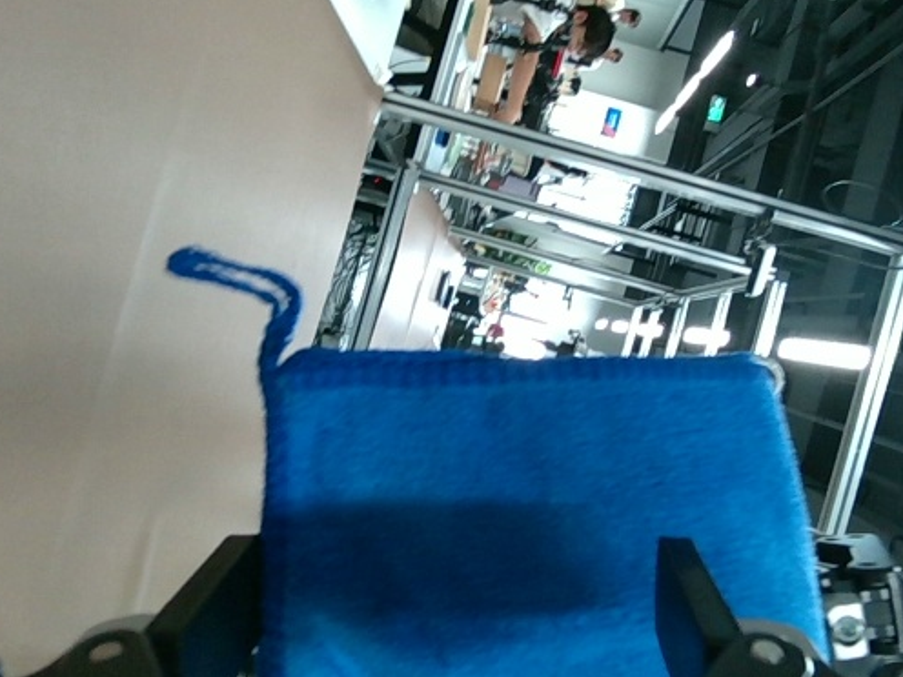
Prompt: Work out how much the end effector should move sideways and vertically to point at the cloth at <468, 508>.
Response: 0.3 cm to the right, 2.2 cm up

